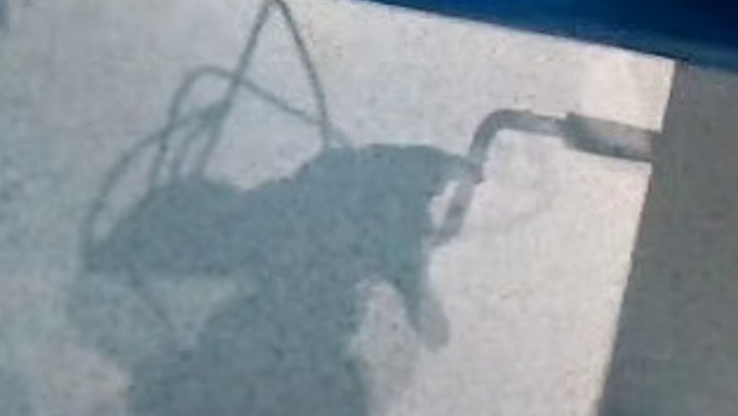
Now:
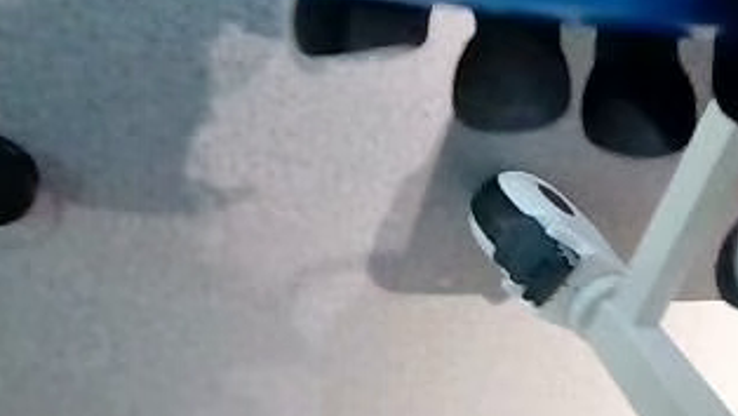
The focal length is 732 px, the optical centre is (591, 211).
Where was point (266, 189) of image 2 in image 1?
out of view
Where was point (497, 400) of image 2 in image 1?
out of view
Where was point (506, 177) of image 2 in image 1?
out of view
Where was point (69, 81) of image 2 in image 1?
[190, 413]
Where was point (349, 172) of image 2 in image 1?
out of view
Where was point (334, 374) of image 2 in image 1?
out of view
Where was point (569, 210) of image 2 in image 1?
out of view
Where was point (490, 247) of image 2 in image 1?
out of view
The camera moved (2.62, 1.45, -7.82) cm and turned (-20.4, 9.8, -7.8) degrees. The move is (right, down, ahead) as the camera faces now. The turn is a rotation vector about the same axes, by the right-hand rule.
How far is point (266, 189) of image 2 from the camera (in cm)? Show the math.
Same point in image 1: out of view, so can't triangulate
Depth ≈ 52.5 cm
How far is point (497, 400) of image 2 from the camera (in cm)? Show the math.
Same point in image 1: out of view, so can't triangulate
Depth ≈ 76.3 cm
